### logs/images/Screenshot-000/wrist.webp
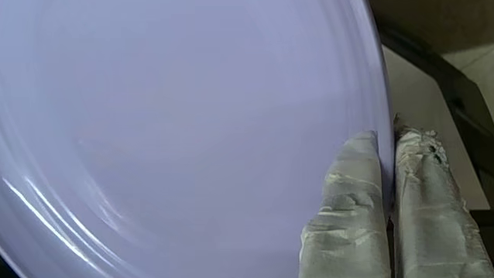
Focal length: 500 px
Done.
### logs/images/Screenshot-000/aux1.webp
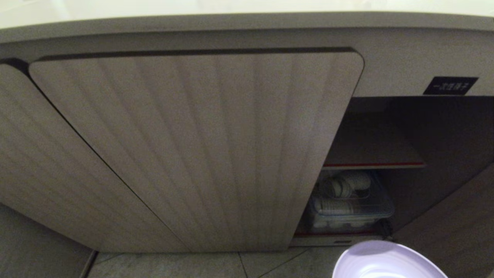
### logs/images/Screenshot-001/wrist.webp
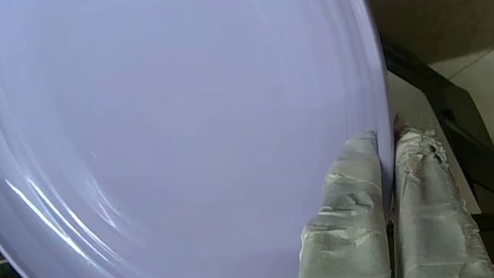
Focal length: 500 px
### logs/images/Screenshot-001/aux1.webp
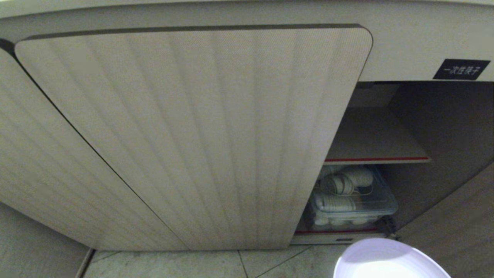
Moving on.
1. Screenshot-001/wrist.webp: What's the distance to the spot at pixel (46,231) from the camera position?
I'd say 227 mm.
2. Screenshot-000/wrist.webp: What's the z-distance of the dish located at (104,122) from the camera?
213 mm.
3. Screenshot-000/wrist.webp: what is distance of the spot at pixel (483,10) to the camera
Somewhere near 611 mm.
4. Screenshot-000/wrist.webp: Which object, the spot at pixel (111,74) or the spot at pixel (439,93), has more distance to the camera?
Looks like the spot at pixel (439,93).
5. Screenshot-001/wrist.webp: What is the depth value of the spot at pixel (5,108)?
It's 224 mm away.
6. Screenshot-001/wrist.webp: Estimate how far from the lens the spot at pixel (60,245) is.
I'd estimate 226 mm.
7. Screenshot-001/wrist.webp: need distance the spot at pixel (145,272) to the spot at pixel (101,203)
It comes to 34 mm.
